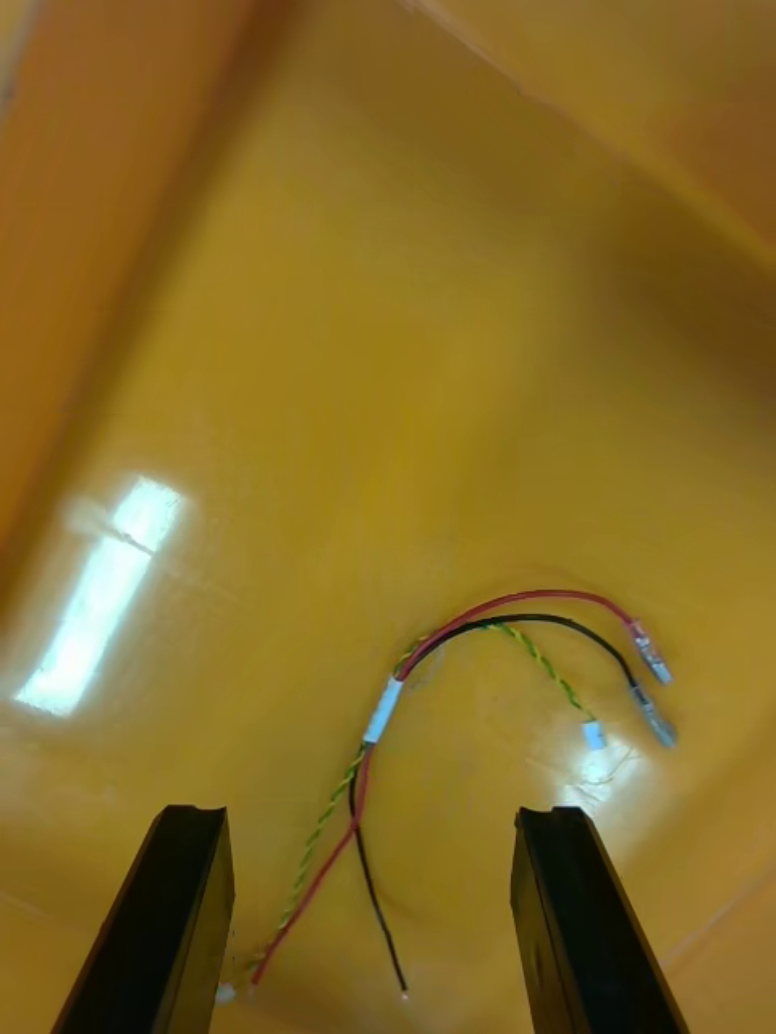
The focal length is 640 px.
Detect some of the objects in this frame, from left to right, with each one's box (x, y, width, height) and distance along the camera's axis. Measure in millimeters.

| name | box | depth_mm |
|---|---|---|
| yellow plastic bin | [0, 0, 776, 1034] | 167 |
| wire harness | [247, 588, 429, 410] | 189 |

